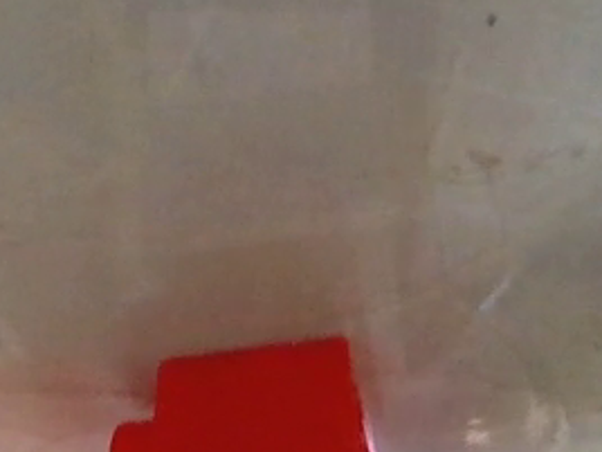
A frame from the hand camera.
What distance is the spot at [459, 279] from the camera at? (Unit: centimeters) Answer: Around 8.1 centimeters.
Report the point-to-point distance between the spot at [290, 390] and the spot at [398, 401]. (Unit: centimeters) Answer: About 1.7 centimeters apart.
Estimate the distance between the camera and the spot at [398, 401]. (Unit: centimeters) Answer: It's about 9.6 centimeters away.
